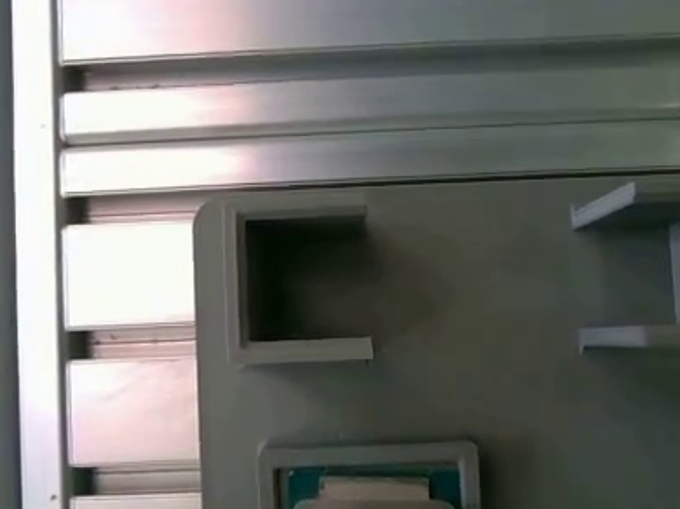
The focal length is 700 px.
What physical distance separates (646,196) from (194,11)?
5.42 inches

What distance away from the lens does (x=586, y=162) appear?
20.8 cm

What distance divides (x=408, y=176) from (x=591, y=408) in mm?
84

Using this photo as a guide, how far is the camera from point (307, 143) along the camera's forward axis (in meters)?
0.21

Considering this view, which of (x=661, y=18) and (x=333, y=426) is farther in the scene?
(x=661, y=18)

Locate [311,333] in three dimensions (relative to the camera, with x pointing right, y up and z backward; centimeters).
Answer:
(-0.8, -2.2, -19.4)

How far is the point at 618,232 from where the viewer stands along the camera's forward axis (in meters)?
0.20

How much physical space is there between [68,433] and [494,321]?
12.7 cm

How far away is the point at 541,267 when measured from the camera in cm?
19.8

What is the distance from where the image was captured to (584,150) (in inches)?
8.18

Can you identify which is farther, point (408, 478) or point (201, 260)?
point (201, 260)

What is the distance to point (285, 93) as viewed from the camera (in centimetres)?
20.9

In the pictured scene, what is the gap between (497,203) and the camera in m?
0.20

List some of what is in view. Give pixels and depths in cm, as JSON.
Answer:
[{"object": "grey parts fixture", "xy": [544, 377], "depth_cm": 19.4}]

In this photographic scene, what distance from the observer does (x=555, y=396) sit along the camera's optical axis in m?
0.19

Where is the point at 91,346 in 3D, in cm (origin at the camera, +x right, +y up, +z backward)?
(-7.4, -2.7, -20.3)
